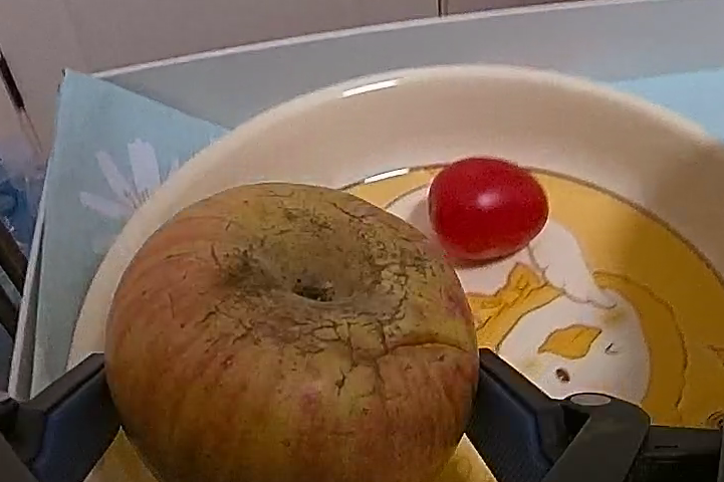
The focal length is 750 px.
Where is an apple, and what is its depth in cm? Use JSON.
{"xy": [292, 363], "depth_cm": 11.1}
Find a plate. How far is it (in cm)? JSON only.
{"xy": [678, 286], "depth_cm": 19.9}
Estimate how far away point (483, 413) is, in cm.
12.3
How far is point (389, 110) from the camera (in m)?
0.239
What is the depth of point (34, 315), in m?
0.182
